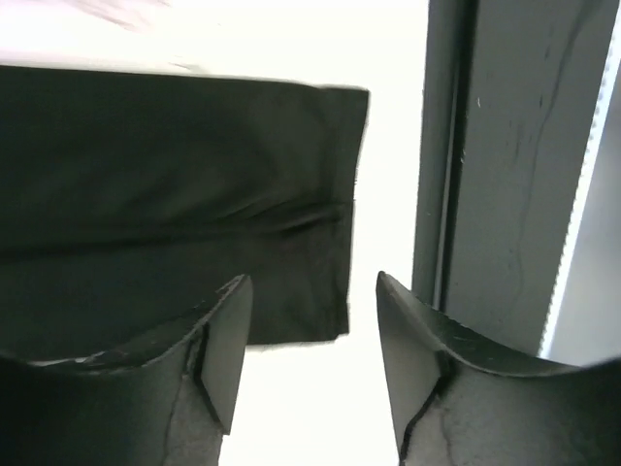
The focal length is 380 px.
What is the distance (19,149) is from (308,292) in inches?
8.59

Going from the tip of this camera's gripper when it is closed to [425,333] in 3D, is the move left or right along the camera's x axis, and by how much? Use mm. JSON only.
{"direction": "right", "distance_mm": 27}

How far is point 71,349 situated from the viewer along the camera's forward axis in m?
0.286

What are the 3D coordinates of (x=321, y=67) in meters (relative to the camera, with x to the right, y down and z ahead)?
(0.004, -0.112, 0.255)

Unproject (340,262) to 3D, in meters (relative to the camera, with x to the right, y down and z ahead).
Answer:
(0.020, 0.023, 0.310)

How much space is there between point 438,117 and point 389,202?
0.239ft

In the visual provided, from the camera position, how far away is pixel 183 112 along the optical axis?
245 mm

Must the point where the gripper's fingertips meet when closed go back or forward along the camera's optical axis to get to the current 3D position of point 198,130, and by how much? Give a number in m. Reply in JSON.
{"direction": "forward", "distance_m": 0.101}

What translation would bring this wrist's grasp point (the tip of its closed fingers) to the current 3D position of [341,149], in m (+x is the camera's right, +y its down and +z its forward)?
(0.020, -0.081, 0.128)

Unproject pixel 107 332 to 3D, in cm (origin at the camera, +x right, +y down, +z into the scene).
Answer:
(-15.9, 7.5, 28.8)

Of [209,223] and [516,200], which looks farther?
[516,200]

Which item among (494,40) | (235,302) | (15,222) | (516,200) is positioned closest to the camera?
(235,302)

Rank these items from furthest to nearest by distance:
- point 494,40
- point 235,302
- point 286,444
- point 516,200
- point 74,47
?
point 286,444 → point 516,200 → point 494,40 → point 74,47 → point 235,302

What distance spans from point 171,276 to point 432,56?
0.247 meters

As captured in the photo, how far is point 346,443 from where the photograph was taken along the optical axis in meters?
0.398

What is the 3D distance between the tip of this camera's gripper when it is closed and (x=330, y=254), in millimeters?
156

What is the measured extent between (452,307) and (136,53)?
323 millimetres

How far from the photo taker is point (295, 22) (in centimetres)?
24.2

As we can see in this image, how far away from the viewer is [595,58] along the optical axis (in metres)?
0.288

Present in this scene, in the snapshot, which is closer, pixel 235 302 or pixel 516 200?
pixel 235 302

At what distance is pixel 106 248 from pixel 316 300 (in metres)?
0.164

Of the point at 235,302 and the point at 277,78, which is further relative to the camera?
the point at 277,78

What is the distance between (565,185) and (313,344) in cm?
26.0

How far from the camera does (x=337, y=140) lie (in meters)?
0.274

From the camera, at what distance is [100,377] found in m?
0.048

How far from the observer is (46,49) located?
21.9cm

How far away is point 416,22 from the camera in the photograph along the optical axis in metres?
0.257
